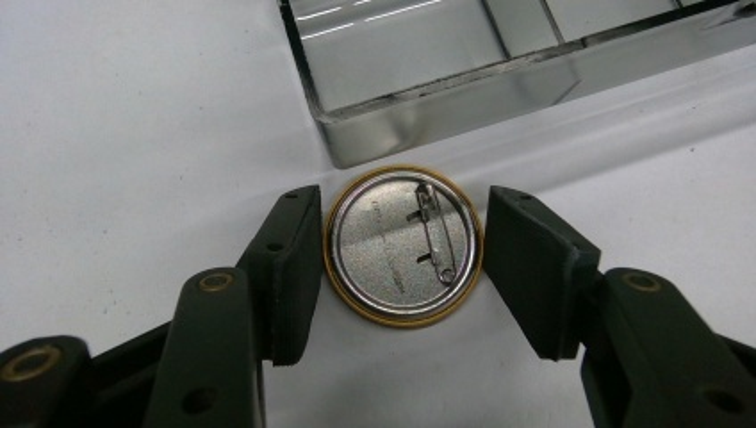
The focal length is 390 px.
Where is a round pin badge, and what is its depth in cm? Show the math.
Location: (402, 241)
Opposite edges: (402, 166), (402, 325)
Apparent size = 325 - 166 = 159 px
True size: about 4.4 cm
Distance = focal length * true size / apparent size = 390 * 4.4 / 159 = 10.8 cm
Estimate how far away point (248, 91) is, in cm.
11.9
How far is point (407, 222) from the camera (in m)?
0.110
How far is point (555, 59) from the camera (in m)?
0.073
